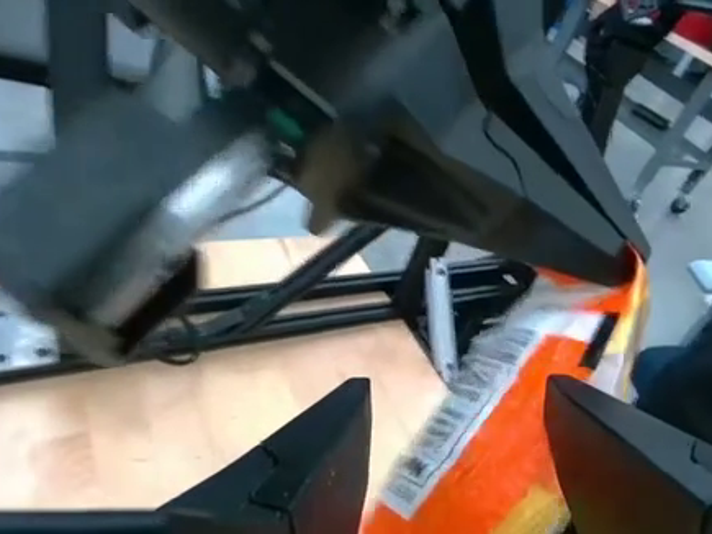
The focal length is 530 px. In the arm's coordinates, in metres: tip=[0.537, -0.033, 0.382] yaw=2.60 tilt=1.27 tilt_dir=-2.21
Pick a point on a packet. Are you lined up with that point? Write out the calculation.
Packet: at (508, 434)
Where the gripper would land if it went straight down: (429, 440)
Gap right in the picture ~ 0.015 m
Gap up in the picture ~ -0.002 m
Picture right, in the arm's axes = (cos(yaw), sin(yaw)) = (cos(2.60), sin(2.60)) = (-0.857, 0.516)
Picture up, in the arm's axes = (-sin(yaw), cos(yaw)) = (-0.516, -0.857)
Move = gap right * picture right + gap up * picture up = 0.015 * (-0.857, 0.516) + (-0.002) * (-0.516, -0.857) = (-0.012, 0.009) m
New position = tip + move = (0.537, -0.033) + (-0.012, 0.009) = (0.525, -0.024) m
Distance to move = sqrt((-0.012)**2 + 0.009**2) = 0.015 m
Lined up (within 0.02 m)? 0.015 < 0.02, so yes
